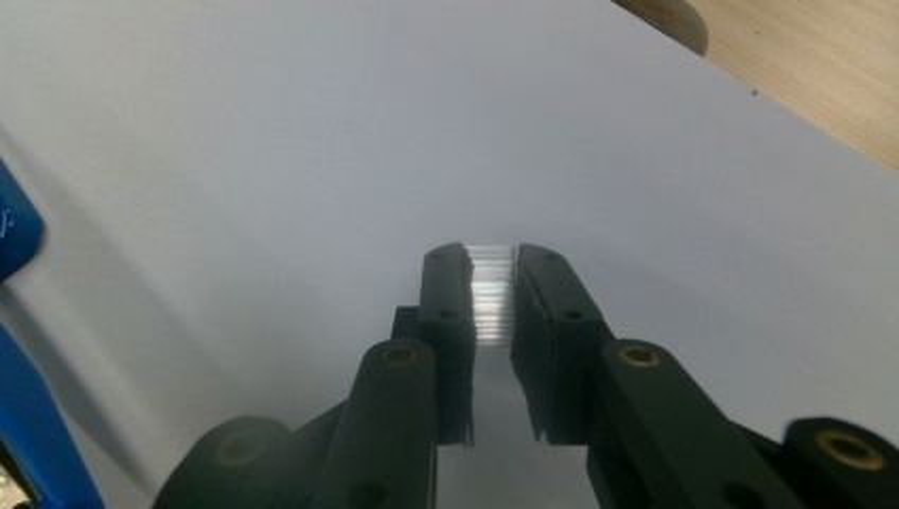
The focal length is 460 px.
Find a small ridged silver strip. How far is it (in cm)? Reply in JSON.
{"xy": [490, 257], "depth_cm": 10.4}
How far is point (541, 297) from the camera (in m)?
0.082
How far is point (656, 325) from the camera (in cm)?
12.4
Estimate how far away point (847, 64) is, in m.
0.174
